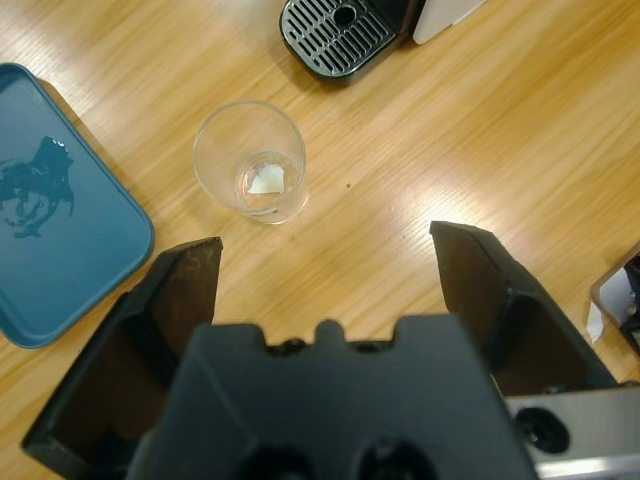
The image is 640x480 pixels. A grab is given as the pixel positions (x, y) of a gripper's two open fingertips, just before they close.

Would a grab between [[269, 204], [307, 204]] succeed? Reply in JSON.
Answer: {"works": false, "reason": "finger_hits_object"}

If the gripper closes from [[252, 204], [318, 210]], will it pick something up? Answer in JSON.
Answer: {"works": false, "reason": "finger_hits_object"}

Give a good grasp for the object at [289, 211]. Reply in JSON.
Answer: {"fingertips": [[276, 189], [300, 219]]}

